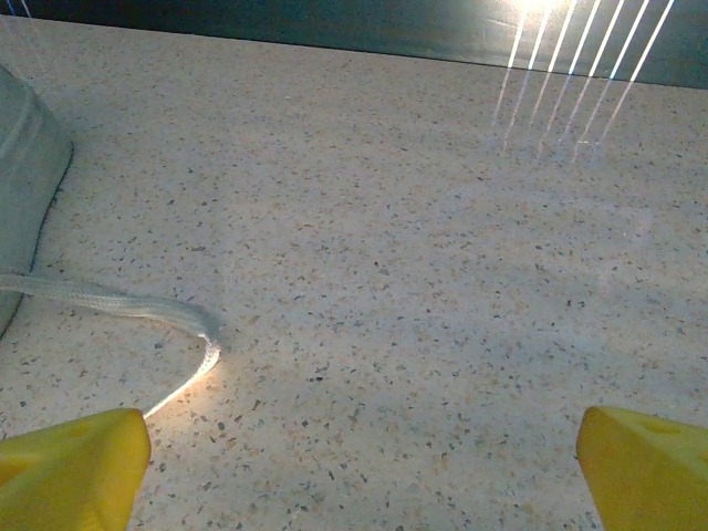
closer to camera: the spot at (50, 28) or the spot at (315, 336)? the spot at (315, 336)
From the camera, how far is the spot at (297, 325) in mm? 205mm
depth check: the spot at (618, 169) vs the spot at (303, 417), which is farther the spot at (618, 169)
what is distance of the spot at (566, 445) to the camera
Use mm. 171mm
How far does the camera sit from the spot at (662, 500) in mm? 69mm
